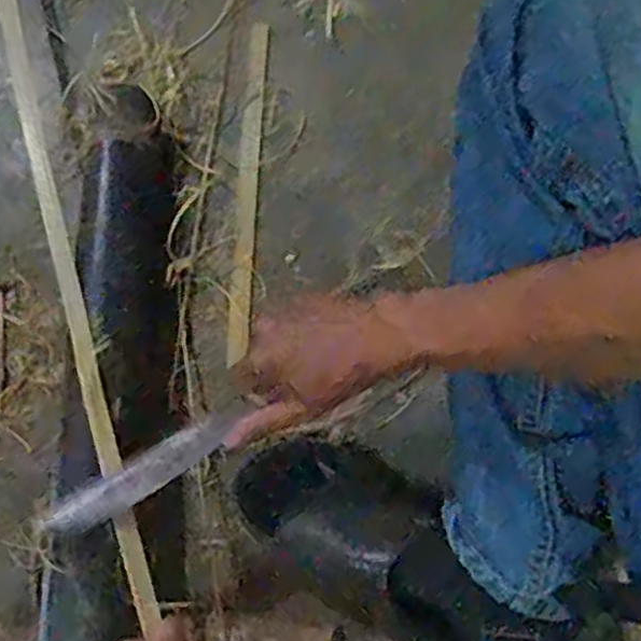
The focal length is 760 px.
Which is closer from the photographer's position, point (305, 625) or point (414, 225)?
point (305, 625)

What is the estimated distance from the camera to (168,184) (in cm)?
71.4

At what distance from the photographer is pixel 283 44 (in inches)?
30.02

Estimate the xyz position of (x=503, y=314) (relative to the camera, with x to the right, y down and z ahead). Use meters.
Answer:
(0.116, -0.004, 0.489)

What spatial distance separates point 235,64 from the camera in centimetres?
75.5

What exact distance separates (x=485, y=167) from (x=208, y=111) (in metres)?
0.36

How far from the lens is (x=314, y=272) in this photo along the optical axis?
71.1cm

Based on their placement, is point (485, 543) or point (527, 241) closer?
point (527, 241)

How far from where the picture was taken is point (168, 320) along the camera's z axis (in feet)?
2.21

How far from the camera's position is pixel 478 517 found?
54.1 centimetres

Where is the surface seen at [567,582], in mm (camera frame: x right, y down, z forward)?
(164, 175, 504)

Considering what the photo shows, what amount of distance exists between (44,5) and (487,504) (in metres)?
0.63

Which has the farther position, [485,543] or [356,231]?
[356,231]

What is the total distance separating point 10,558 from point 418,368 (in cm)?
38.4

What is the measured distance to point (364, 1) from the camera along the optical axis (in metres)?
0.78

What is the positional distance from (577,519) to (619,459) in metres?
0.06

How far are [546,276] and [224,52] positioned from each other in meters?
0.45

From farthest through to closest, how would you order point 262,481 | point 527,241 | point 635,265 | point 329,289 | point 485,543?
point 329,289 → point 262,481 → point 485,543 → point 527,241 → point 635,265

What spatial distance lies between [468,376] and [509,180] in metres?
0.14

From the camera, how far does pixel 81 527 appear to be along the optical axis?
0.55 m

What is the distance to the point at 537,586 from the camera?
0.52 metres

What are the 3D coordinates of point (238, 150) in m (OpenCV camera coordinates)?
(-0.080, -0.164, 0.738)

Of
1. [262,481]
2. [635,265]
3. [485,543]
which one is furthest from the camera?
[262,481]
